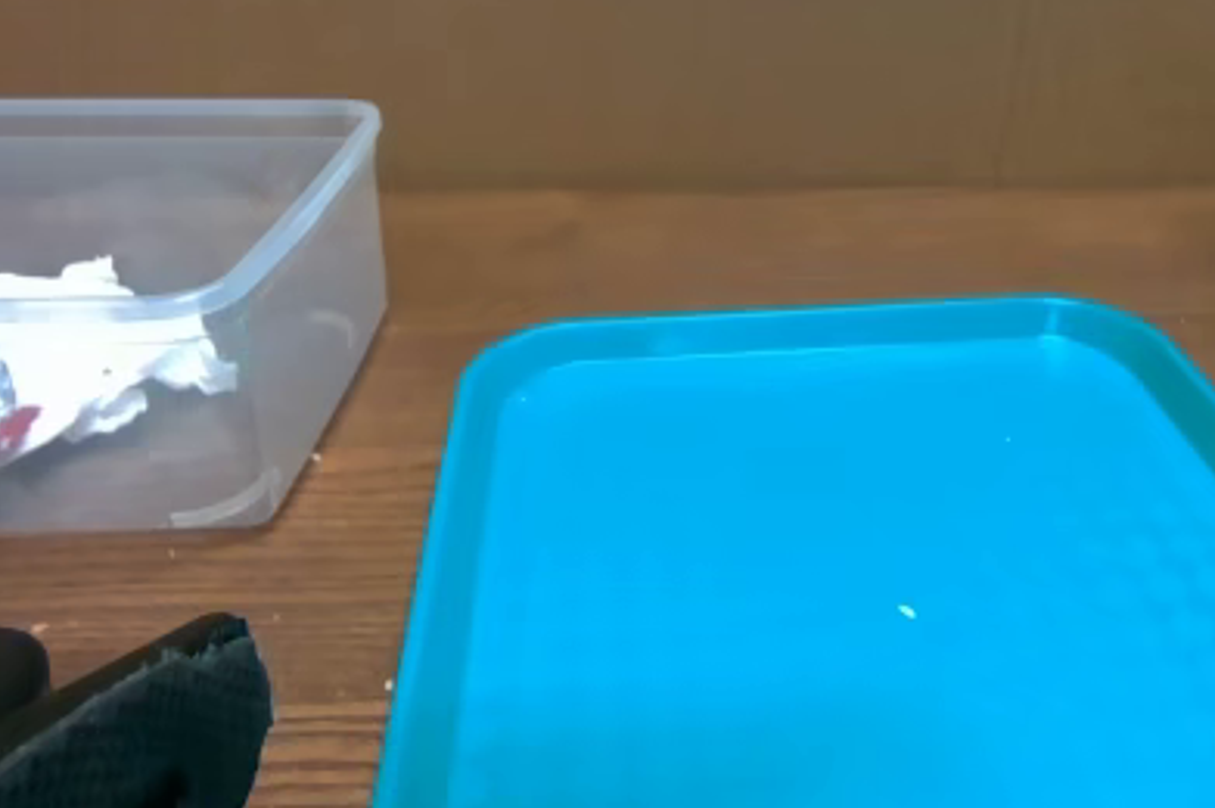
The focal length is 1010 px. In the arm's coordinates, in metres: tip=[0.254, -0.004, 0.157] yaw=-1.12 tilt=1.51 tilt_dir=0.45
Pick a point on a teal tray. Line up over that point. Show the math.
Teal tray: pixel (865, 554)
Where the gripper would land: below the image
Gap right in the image ≈ 0.044 m
Gap up in the image ≈ 0.193 m
Image right, in the arm's axes = (cos(yaw), sin(yaw)) = (cos(-1.12), sin(-1.12)) = (0.436, -0.900)
Image up, in the arm's axes = (-sin(yaw), cos(yaw)) = (0.900, 0.436)
Move = gap right × image right + gap up × image up = 0.044 × (0.436, -0.900) + 0.193 × (0.900, 0.436) = (0.193, 0.045) m
New position = tip + move = (0.254, -0.004) + (0.193, 0.045) = (0.447, 0.041) m
Distance to move = √(0.193² + 0.045²) = 0.198 m
Lined up to begin with (within 0.02 m)? 0.198 ≥ 0.02, so no
